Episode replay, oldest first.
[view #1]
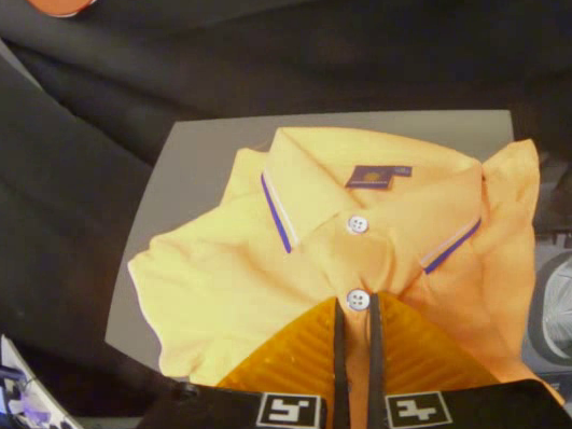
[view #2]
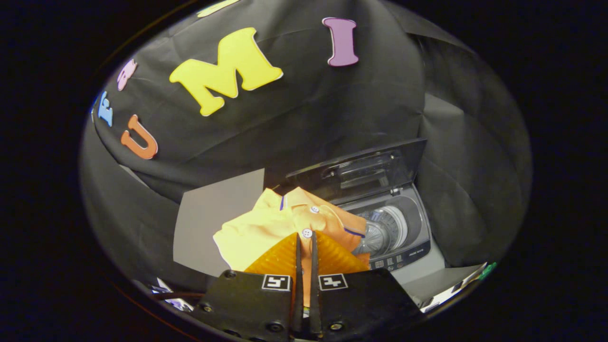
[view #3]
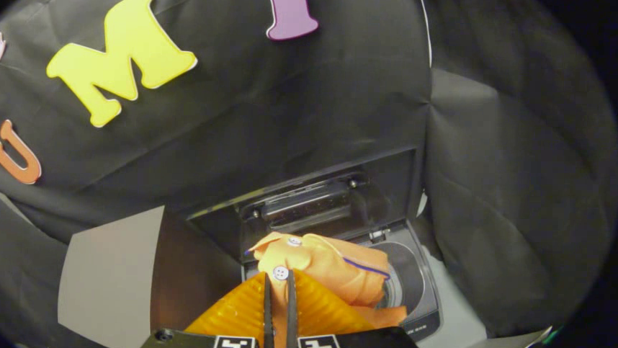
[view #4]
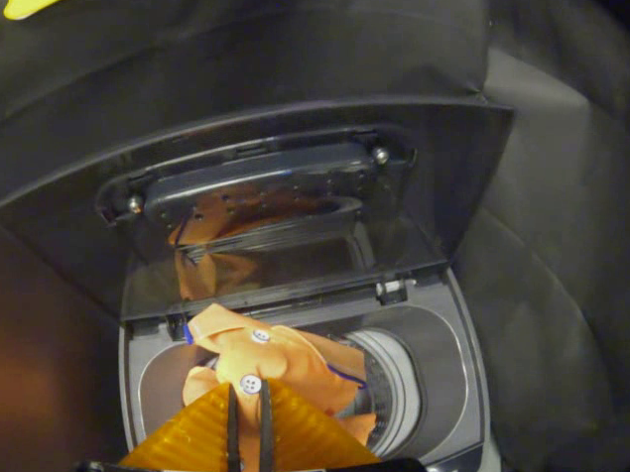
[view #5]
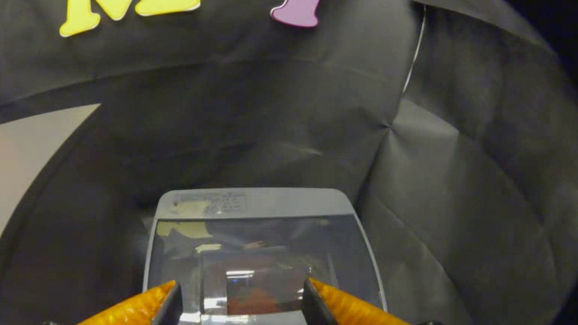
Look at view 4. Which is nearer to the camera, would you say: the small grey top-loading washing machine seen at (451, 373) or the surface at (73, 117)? The small grey top-loading washing machine seen at (451, 373).
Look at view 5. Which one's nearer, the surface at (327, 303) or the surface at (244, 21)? The surface at (327, 303), it seems.
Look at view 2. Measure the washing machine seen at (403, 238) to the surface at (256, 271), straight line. That's roughly 51.2 cm.
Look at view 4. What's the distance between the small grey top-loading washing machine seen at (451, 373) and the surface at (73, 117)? Somewhere around 65.8 cm.
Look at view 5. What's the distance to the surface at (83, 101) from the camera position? 43.9 cm or so.
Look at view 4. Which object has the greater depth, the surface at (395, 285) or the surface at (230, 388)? I'd go with the surface at (395, 285).
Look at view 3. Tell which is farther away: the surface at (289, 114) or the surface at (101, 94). The farther one is the surface at (289, 114).
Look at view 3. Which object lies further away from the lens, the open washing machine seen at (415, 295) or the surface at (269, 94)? The more distant is the surface at (269, 94).
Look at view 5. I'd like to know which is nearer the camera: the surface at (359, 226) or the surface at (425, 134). The surface at (359, 226), it seems.
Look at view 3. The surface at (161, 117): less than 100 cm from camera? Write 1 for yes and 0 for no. 1
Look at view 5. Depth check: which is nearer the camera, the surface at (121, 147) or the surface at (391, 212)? the surface at (121, 147)
